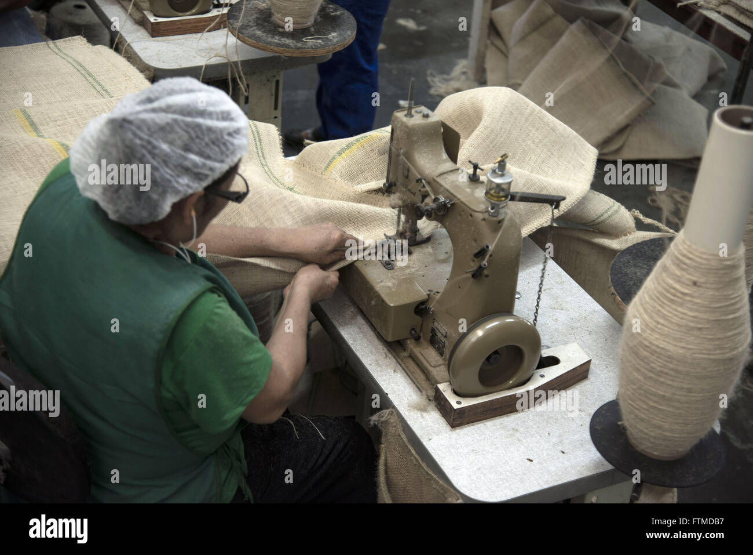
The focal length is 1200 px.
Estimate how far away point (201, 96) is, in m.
1.641
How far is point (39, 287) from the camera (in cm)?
171.4
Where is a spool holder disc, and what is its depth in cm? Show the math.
Pixel: (648, 465)
Endpoints: (591, 434), (717, 471)
Apparent size = √((717 - 591)² + (471 - 434)²) = 131 px
True size ≈ 20.2 cm
Depth = focal length × true size / apparent size = 1200 × 20.2 / 131 = 185.0 cm
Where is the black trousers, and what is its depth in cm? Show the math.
Pixel: (310, 461)
Endpoints: (245, 459), (375, 464)
Apparent size = √((375 - 245)² + (464 - 459)²) = 130 px
True size ≈ 22.0 cm
Depth = focal length × true size / apparent size = 1200 × 22.0 / 130 = 203.1 cm
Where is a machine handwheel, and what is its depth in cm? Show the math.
Pixel: (494, 355)
Endpoints: (450, 382), (536, 329)
Apparent size = √((536 - 450)² + (382 - 329)²) = 101 px
True size ≈ 16.1 cm
Depth = focal length × true size / apparent size = 1200 × 16.1 / 101 = 191.3 cm
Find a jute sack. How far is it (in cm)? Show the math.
Pixel: (364, 175)
Endpoints: (216, 220), (577, 135)
Apparent size = √((577 - 216)² + (220 - 135)²) = 371 px
True size ≈ 72.5 cm
Depth = focal length × true size / apparent size = 1200 × 72.5 / 371 = 234.5 cm
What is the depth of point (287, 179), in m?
2.369
